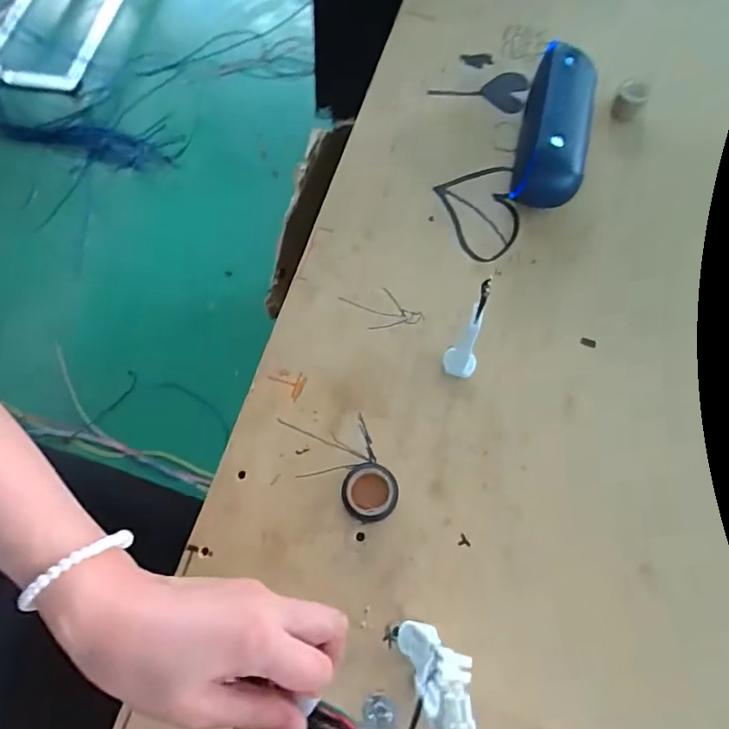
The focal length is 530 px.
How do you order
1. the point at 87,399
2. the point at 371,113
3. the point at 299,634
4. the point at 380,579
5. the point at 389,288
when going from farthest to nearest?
1. the point at 87,399
2. the point at 371,113
3. the point at 389,288
4. the point at 380,579
5. the point at 299,634

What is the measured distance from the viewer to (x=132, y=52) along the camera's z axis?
167.7 centimetres

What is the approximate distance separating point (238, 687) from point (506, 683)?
0.729ft

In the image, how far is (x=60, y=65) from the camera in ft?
4.865

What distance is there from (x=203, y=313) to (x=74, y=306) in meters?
0.333

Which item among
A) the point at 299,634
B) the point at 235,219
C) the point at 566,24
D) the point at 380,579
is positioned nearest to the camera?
the point at 299,634

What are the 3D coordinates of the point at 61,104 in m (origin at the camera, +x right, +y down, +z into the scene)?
(-0.845, -0.725, 1.475)

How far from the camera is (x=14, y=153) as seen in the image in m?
1.584

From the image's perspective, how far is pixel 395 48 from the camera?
59.5cm

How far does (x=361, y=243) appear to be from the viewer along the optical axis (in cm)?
50.9

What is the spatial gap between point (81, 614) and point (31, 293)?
1.397 meters

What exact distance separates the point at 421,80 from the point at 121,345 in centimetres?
109.1

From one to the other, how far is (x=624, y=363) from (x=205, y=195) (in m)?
1.263

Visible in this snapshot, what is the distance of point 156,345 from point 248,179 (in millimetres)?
569

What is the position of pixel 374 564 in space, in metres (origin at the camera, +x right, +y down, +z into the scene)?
(0.008, 0.160, 0.424)

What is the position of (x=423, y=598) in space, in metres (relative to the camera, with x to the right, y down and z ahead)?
(0.046, 0.184, 0.415)

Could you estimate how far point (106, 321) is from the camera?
1.388 meters

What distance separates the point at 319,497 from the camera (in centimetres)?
43.8

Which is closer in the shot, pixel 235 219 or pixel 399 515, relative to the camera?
pixel 399 515

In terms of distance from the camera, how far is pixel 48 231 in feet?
4.868

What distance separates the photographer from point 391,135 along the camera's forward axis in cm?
57.4

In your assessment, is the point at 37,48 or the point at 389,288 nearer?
the point at 389,288

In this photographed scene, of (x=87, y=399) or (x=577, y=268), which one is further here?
(x=87, y=399)
